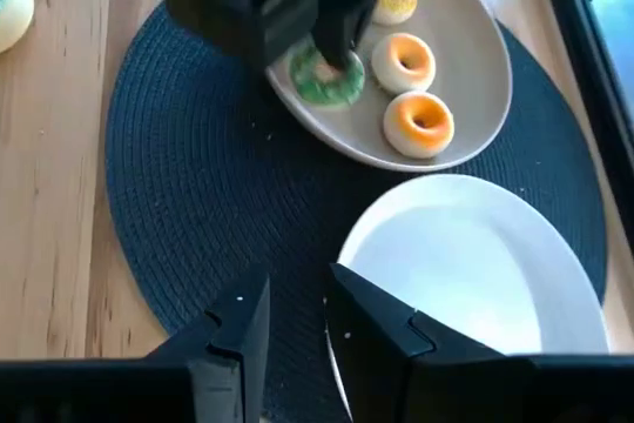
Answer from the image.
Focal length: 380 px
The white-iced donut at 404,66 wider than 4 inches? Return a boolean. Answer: False
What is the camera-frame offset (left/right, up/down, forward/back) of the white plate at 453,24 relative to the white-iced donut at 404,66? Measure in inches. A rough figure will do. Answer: 2 to the right, 2 up and 1 forward
